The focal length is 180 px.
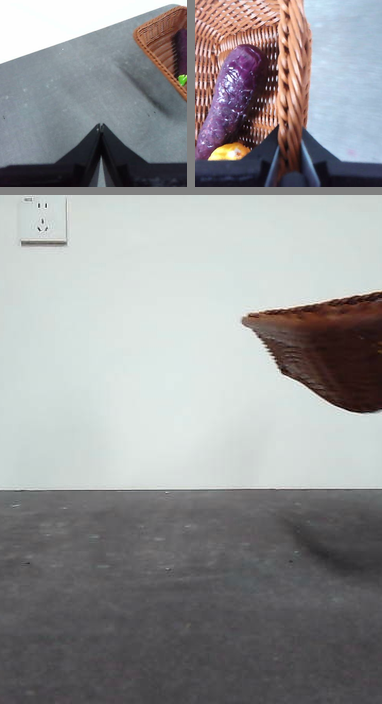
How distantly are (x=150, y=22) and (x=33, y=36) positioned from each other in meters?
0.481

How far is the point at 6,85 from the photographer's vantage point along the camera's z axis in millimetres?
688

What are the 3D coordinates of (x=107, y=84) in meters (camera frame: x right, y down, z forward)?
(0.054, -0.035, 0.664)

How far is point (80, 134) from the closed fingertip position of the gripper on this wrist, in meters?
0.425

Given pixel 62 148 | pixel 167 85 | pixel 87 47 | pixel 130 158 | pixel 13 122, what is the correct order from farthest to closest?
1. pixel 87 47
2. pixel 167 85
3. pixel 13 122
4. pixel 62 148
5. pixel 130 158

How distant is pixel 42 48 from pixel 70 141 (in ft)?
1.557

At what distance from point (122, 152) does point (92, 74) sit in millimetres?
625

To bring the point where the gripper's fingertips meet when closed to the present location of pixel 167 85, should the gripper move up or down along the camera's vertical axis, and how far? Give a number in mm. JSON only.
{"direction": "up", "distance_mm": 55}

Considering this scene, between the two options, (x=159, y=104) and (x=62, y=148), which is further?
(x=159, y=104)

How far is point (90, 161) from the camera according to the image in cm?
8.3

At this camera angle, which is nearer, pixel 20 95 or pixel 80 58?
pixel 20 95

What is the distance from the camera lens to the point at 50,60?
0.767 meters

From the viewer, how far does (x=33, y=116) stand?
1.946ft

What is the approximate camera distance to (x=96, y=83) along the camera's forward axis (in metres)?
0.670

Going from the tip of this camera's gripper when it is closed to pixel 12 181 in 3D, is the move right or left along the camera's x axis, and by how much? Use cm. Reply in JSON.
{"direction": "left", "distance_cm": 2.9}

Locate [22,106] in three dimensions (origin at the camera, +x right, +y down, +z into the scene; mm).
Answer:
(-244, 45, 623)

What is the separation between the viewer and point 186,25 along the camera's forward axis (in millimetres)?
533

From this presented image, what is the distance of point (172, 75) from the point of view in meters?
0.447

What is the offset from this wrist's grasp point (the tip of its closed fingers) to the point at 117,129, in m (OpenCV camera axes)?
(0.070, 0.084, 0.414)

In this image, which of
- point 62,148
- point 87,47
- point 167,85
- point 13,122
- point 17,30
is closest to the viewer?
point 62,148

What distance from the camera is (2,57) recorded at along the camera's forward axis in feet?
2.458

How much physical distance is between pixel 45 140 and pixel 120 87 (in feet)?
1.034

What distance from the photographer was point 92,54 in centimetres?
78.0

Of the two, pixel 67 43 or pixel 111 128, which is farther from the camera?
pixel 67 43

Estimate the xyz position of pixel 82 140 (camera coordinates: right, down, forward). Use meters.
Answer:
(-0.006, 0.027, 0.102)

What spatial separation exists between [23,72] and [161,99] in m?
0.539

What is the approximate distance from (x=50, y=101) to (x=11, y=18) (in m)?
0.334
